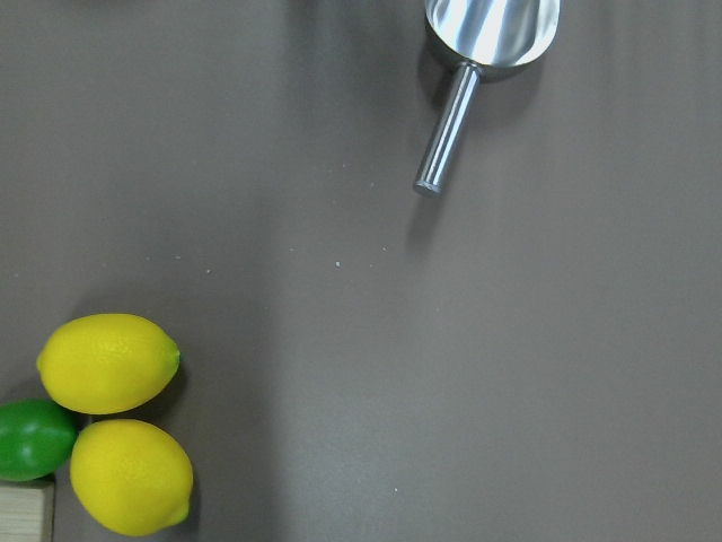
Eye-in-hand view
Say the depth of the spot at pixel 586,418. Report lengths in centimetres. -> 40.1
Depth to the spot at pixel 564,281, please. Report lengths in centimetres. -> 40.3
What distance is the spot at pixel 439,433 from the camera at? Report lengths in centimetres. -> 39.7
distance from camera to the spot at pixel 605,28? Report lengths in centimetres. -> 40.8
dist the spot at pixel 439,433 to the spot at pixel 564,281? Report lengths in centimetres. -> 15.1
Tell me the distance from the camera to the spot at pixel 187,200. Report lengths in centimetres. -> 39.4
